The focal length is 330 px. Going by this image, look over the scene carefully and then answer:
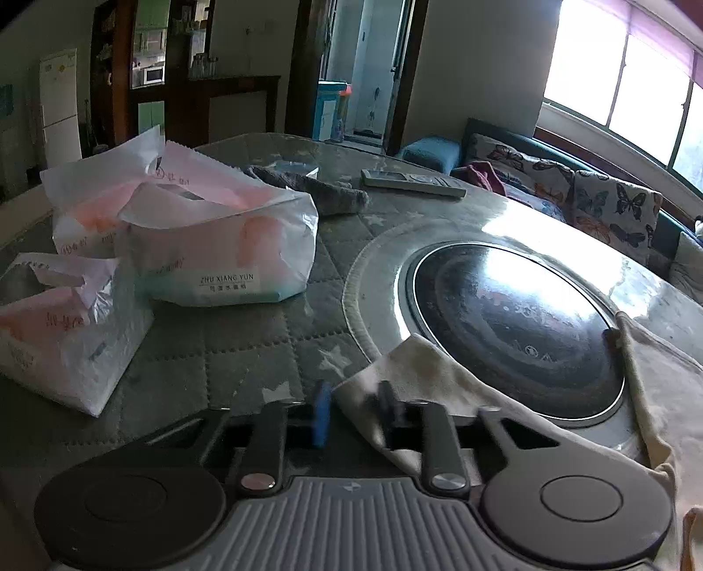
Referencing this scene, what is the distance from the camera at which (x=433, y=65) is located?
1.457 metres

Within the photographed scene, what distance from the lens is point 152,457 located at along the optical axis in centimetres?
6.2

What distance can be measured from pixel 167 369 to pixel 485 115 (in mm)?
1981

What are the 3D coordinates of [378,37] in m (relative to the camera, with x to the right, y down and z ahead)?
(0.301, -3.178, 2.821)

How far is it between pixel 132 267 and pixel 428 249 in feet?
0.859

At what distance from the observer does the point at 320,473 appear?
0.133m

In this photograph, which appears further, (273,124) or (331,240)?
(273,124)

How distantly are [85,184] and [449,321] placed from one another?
299mm

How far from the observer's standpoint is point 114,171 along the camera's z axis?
6.77 inches

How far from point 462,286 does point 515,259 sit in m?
0.111

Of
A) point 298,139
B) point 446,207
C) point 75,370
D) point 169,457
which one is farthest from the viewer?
point 298,139

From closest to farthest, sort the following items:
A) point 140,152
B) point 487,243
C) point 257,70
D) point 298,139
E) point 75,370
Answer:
point 75,370, point 140,152, point 487,243, point 298,139, point 257,70

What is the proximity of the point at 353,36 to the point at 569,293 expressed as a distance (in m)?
4.074

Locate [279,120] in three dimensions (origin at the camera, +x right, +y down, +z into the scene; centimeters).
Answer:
(-52.1, -134.3, 199.0)

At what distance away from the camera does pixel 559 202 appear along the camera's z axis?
143.2 cm

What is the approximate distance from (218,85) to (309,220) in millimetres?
2366

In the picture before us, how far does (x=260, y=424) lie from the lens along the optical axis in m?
0.088

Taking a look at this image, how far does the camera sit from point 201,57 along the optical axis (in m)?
1.649

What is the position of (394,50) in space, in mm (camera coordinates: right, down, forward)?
(481, -2973, 2841)

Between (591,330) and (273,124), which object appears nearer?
(591,330)

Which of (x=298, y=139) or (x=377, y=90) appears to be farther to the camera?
(x=377, y=90)

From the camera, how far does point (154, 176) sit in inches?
6.84

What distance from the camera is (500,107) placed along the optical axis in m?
1.464
